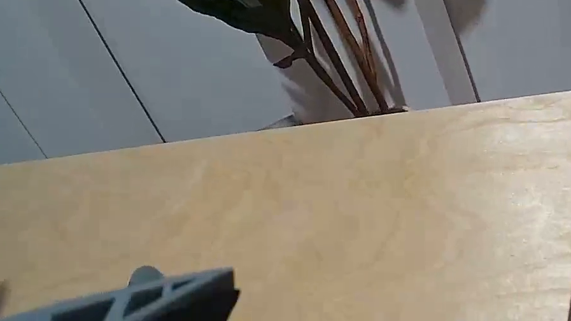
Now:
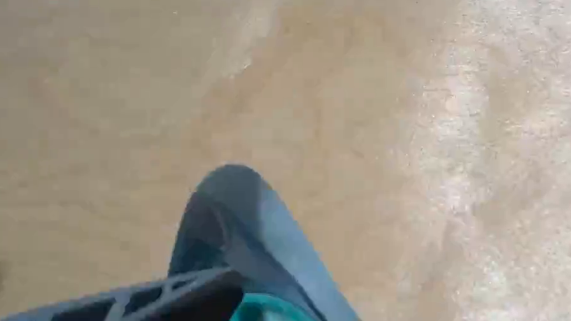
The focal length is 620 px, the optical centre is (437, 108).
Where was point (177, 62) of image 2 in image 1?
[142, 207]
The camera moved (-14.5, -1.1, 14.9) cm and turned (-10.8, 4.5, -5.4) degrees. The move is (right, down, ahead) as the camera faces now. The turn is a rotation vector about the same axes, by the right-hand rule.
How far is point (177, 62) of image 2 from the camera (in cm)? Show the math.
Match in image 1: (142, 207)
Lens distortion: too large to triangulate
Estimated depth ~ 35.0 cm
